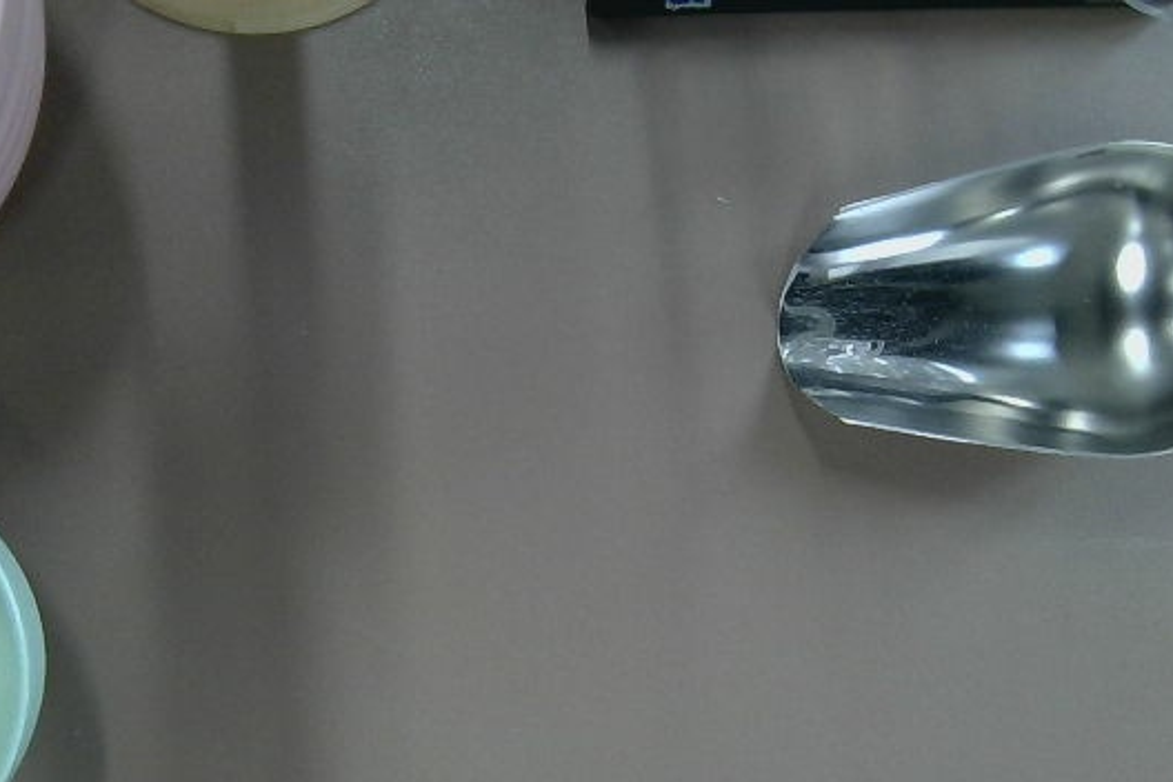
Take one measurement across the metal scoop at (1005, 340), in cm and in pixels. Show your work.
Actual span ≈ 9.4 cm
Edge pixels: (1005, 165), (1005, 447)
Apparent span = 447 − 165 = 282 px
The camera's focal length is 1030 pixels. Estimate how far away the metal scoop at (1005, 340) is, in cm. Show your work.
Distance from the camera = focal length × actual span ÷ apparent span = 1030 × 9.4 ÷ 282 = 34.3 cm
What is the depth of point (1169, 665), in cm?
35.7
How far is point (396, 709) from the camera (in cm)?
34.7
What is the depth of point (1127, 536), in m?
0.36
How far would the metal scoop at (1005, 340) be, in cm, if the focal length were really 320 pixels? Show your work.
Distance from the camera = focal length × actual span ÷ apparent span = 320 × 9.4 ÷ 282 = 10.7 cm
